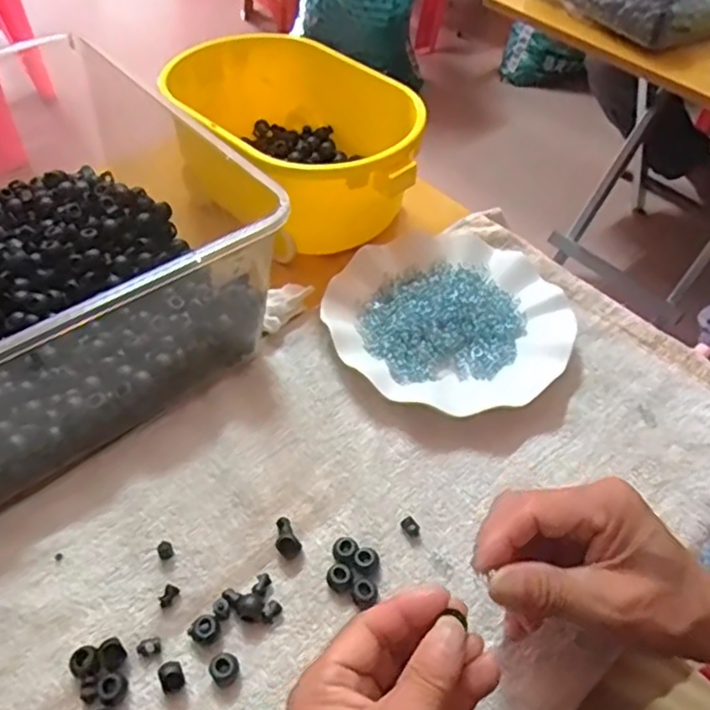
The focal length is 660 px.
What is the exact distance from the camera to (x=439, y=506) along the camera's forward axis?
423mm

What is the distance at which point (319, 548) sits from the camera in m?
0.40

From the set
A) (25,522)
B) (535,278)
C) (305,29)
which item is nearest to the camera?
(25,522)

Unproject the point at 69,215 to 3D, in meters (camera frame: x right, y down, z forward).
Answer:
(-0.227, -0.111, 0.520)

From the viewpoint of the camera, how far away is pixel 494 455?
44.8 centimetres

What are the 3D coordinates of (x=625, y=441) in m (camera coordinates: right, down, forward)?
(0.187, 0.060, 0.454)

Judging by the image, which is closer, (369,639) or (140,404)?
(369,639)

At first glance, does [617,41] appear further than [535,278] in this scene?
Yes

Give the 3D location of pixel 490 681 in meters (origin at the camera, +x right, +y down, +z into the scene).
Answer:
(0.064, 0.154, 0.310)

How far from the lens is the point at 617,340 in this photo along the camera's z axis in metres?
0.52

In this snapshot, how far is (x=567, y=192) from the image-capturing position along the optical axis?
177.6 cm

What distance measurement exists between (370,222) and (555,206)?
1.44m

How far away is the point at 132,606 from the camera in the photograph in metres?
0.37

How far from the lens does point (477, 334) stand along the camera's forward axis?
49.8cm

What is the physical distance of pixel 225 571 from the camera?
0.39 m

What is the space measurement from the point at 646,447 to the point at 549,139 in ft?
4.79

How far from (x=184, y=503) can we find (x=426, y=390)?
18.2 centimetres

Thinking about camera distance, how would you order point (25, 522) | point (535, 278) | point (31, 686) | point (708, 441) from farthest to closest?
point (535, 278) > point (708, 441) > point (25, 522) > point (31, 686)

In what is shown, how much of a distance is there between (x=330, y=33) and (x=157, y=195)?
1.17m

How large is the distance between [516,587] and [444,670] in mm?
52

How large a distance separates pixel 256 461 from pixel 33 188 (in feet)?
1.02

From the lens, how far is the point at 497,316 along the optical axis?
51.2 cm

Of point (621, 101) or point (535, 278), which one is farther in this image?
point (621, 101)
